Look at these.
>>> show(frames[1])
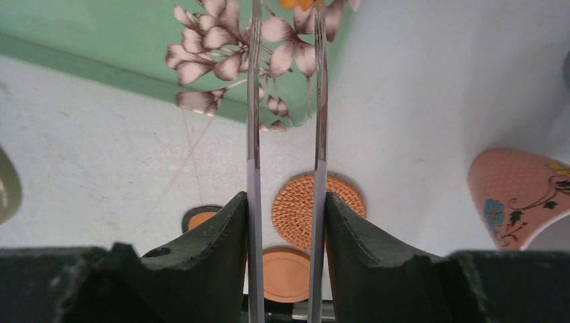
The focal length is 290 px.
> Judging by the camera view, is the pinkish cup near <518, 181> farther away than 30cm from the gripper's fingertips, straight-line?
no
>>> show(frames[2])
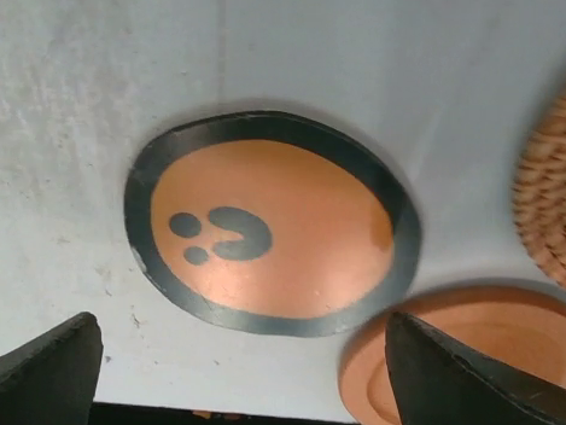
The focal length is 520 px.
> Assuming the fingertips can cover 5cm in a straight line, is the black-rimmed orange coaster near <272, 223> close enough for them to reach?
yes
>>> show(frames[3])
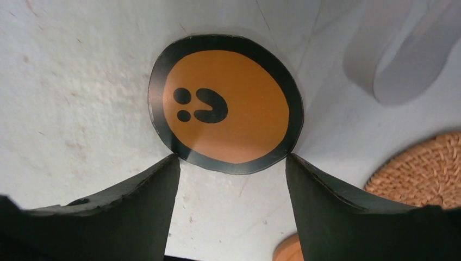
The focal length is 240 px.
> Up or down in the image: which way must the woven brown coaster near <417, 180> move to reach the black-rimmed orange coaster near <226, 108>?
up
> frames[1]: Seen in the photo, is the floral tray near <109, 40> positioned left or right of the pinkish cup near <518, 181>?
left
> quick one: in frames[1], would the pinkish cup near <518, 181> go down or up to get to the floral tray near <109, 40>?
up
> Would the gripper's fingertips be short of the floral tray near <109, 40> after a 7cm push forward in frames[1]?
yes
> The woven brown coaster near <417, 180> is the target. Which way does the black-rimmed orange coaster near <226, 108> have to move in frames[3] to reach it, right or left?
right
